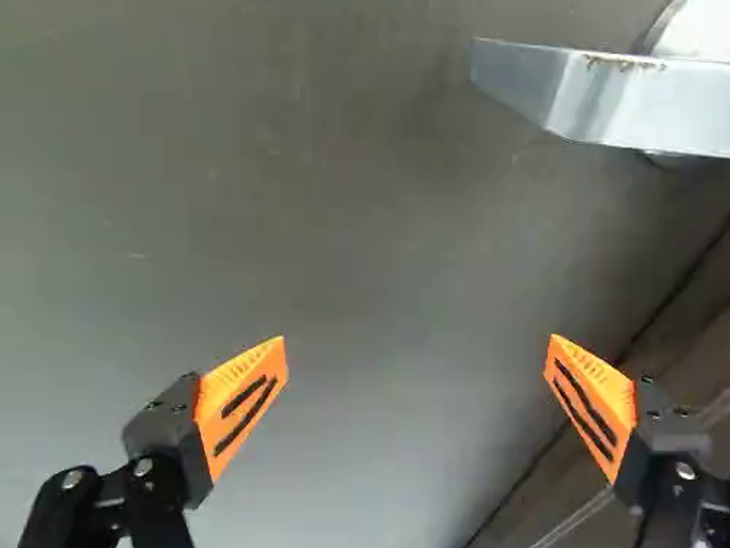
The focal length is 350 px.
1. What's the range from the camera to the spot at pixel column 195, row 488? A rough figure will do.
126 mm
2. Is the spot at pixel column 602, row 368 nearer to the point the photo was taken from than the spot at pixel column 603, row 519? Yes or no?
yes
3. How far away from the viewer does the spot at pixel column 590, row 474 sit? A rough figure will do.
326 mm
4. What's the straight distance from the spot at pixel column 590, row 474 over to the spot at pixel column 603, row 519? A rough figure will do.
38 mm
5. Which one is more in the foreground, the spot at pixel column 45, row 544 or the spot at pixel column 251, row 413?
the spot at pixel column 45, row 544
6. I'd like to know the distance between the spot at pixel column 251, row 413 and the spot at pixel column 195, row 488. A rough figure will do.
39 mm
